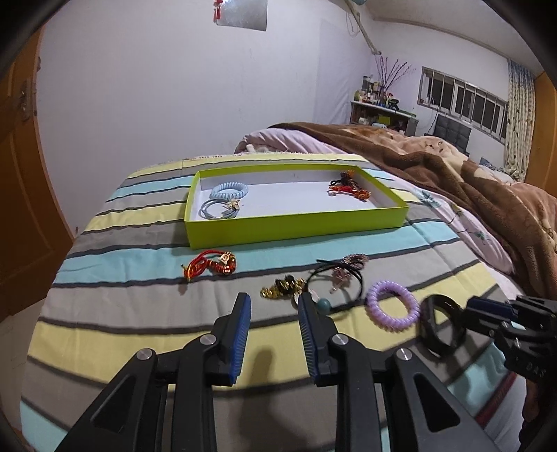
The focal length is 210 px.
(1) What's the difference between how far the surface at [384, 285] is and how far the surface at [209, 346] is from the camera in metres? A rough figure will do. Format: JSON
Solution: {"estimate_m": 0.11}
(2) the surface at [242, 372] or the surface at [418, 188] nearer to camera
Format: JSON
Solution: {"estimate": "surface at [242, 372]"}
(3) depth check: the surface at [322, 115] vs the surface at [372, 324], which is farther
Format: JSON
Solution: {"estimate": "surface at [322, 115]"}
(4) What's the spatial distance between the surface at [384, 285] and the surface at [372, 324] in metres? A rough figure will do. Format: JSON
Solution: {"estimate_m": 0.04}
